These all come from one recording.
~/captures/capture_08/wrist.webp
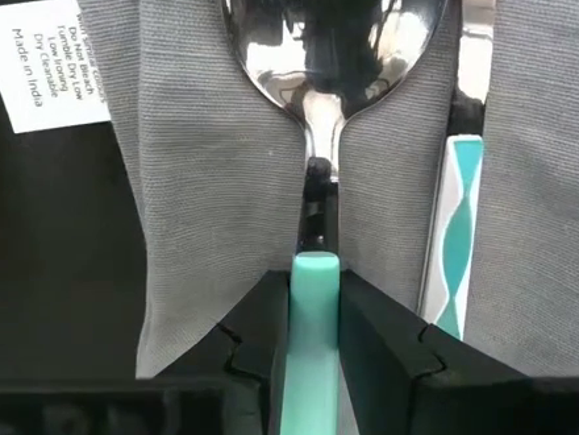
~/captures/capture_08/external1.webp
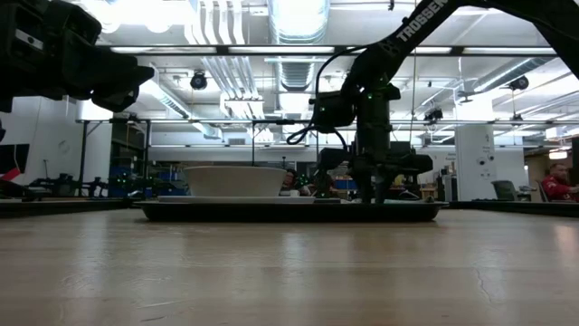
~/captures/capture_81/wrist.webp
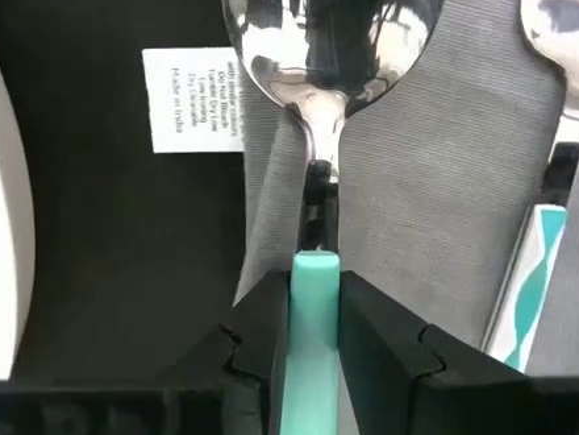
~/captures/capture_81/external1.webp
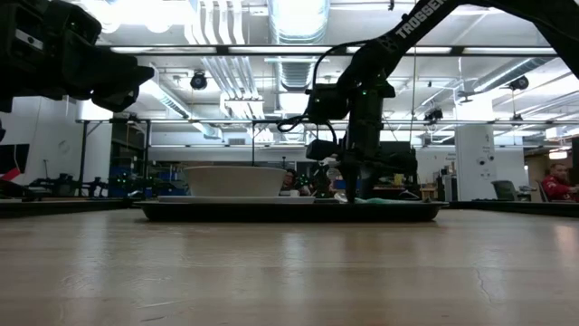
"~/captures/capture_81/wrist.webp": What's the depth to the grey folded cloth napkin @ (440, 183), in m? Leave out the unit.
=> 0.102
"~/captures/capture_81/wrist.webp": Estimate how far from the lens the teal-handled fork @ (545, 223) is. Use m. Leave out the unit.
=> 0.099
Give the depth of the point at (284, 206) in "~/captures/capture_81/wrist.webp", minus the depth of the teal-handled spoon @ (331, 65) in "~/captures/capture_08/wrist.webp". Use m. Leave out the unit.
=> 0.022
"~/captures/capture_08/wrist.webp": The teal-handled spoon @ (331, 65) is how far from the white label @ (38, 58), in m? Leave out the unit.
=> 0.061
